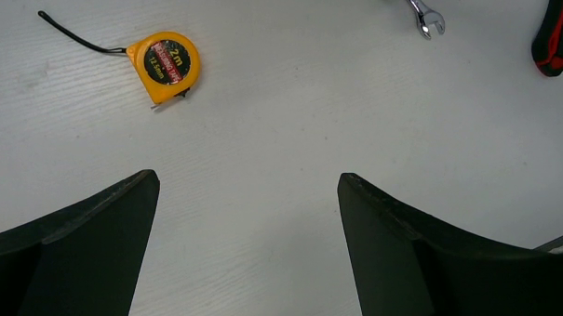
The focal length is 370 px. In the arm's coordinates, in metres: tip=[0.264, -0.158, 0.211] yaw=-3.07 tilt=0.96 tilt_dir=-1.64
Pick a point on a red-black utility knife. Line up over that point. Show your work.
Red-black utility knife: at (547, 46)
Going straight down, the gripper lands at: (215, 168)
Gap right in the image ≈ 0.351 m
Gap up in the image ≈ 0.134 m
Image right, in the arm's axes = (cos(yaw), sin(yaw)) = (cos(-3.07), sin(-3.07)) = (-0.997, -0.072)
Image up, in the arm's axes = (-sin(yaw), cos(yaw)) = (0.072, -0.997)
Move = gap right × image right + gap up × image up = 0.351 × (-0.997, -0.072) + 0.134 × (0.072, -0.997) = (-0.340, -0.159) m
Goal = tip + move = (0.264, -0.158) + (-0.340, -0.159) = (-0.076, -0.317) m
Distance to move = √((-0.340)² + (-0.159)²) = 0.375 m
Already lined up (within 0.02 m)? 0.375 ≥ 0.02, so no
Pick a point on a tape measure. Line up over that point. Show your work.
Tape measure: at (165, 59)
Going straight down, the gripper lands at: (215, 168)
Gap right in the image ≈ -0.046 m
Gap up in the image ≈ 0.096 m
Image right, in the arm's axes = (cos(yaw), sin(yaw)) = (cos(-3.07), sin(-3.07)) = (-0.997, -0.072)
Image up, in the arm's axes = (-sin(yaw), cos(yaw)) = (0.072, -0.997)
Move = gap right × image right + gap up × image up = -0.046 × (-0.997, -0.072) + 0.096 × (0.072, -0.997) = (0.053, -0.092) m
Goal = tip + move = (0.264, -0.158) + (0.053, -0.092) = (0.317, -0.250) m
Distance to move = √(0.053² + (-0.092)²) = 0.106 m
Already lined up (within 0.02 m)? 0.106 ≥ 0.02, so no
